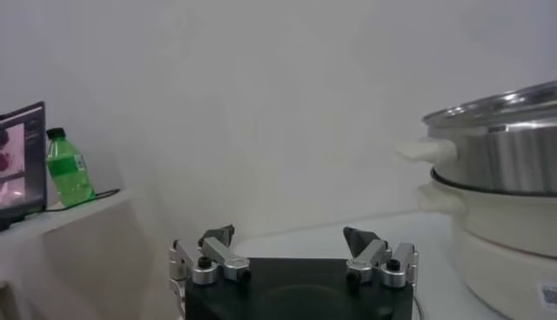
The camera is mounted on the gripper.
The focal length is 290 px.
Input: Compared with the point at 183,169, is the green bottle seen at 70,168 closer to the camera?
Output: Yep
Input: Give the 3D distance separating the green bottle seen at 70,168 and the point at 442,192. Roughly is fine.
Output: 677mm
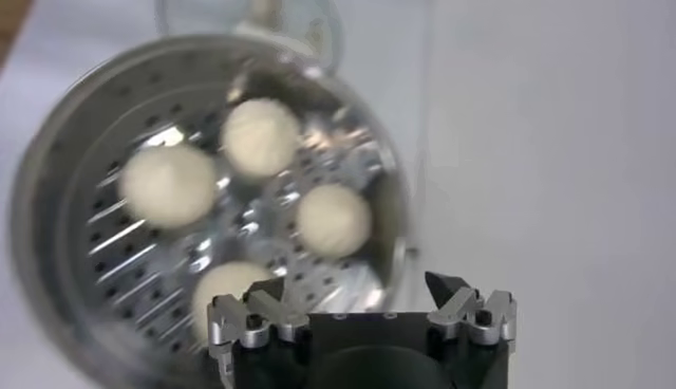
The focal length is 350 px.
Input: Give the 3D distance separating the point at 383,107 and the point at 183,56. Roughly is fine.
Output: 383mm
